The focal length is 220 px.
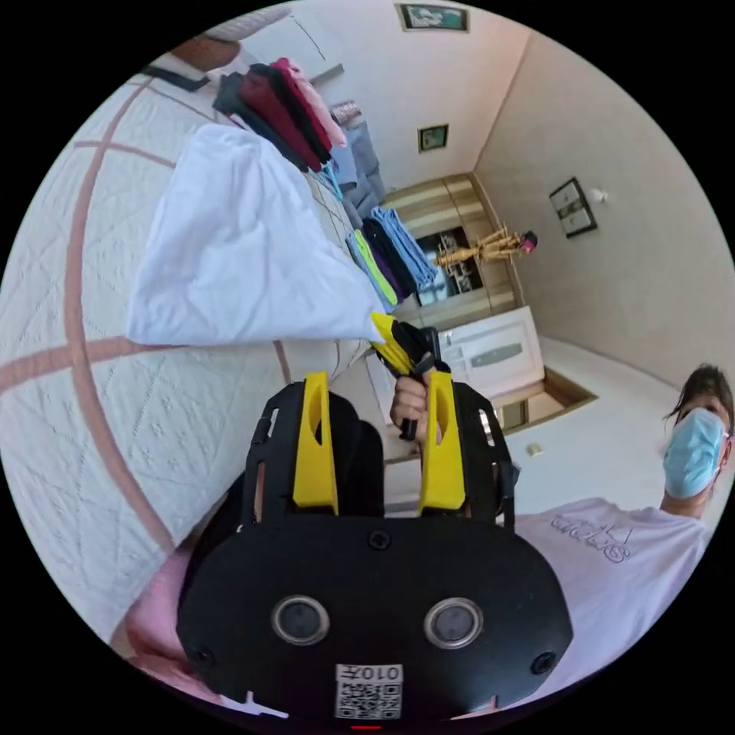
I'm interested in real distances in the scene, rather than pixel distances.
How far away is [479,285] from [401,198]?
203.8 centimetres

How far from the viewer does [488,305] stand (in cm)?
329.8

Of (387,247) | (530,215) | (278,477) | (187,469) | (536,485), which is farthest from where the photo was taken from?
(530,215)

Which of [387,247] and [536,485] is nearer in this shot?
[387,247]

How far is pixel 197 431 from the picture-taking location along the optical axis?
0.13 m

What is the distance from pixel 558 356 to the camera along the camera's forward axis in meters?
2.12

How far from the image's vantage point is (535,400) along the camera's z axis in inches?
99.24

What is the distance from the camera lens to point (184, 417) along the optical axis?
0.383 ft

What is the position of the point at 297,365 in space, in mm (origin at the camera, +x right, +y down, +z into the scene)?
(-92, -12, 266)

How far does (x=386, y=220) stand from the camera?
72.1cm

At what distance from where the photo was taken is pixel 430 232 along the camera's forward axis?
3099 mm

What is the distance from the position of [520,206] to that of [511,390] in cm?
253.3

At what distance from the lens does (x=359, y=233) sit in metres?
0.77

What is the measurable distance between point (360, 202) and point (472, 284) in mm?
2230

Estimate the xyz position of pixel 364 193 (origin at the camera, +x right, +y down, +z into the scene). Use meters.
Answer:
(-0.073, -2.383, 2.237)

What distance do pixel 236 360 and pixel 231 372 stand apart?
1.4cm

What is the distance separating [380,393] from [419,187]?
357.1 cm

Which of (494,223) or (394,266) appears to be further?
(494,223)

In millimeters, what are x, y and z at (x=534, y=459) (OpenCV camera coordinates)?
(1090, 560, 1116)

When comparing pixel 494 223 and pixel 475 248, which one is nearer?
pixel 475 248

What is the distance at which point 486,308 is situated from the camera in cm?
332.1

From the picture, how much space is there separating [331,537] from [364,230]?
94.6cm

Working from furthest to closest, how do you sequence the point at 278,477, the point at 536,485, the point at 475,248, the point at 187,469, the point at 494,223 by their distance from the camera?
the point at 494,223
the point at 475,248
the point at 536,485
the point at 187,469
the point at 278,477
